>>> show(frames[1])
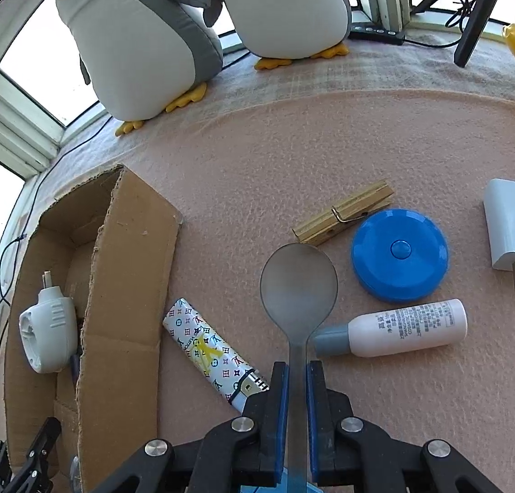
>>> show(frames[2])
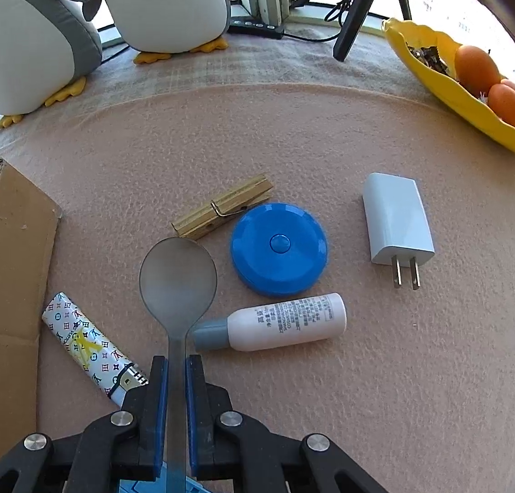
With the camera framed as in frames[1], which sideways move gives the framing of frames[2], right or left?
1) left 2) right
2
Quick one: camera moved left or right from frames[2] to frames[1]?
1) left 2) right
1
